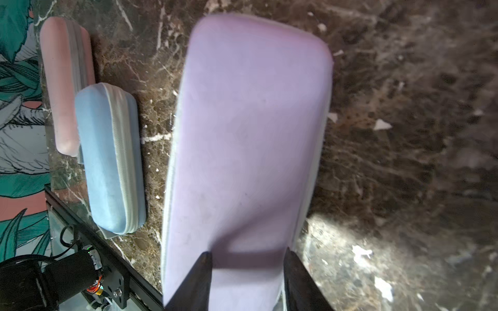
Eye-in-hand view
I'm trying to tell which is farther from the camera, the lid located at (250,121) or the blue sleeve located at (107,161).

blue sleeve

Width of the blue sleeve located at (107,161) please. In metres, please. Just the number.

0.069

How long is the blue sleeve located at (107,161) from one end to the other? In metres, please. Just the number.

0.171

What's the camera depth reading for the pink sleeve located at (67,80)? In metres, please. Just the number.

0.232

